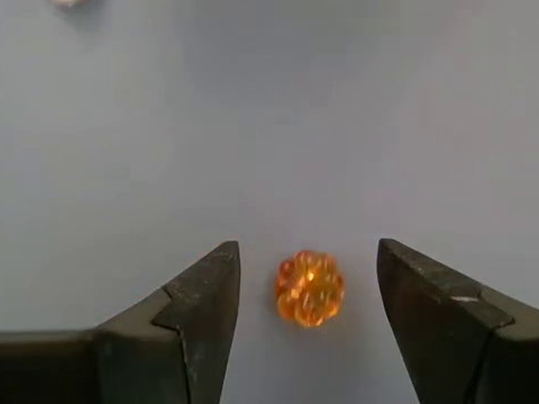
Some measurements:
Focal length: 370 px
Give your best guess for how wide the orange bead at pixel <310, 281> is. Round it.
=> 1 inch
